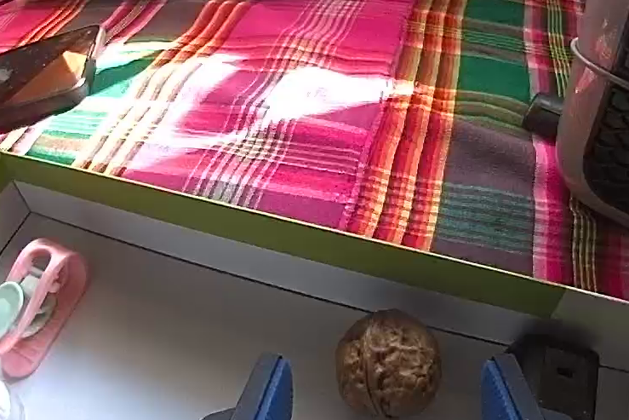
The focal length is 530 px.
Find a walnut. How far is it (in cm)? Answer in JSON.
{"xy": [387, 358], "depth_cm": 12.8}
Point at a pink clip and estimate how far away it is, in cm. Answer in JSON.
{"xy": [66, 269], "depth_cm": 15.0}
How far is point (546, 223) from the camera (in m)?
0.189
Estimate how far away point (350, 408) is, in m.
0.143
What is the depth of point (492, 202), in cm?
19.5
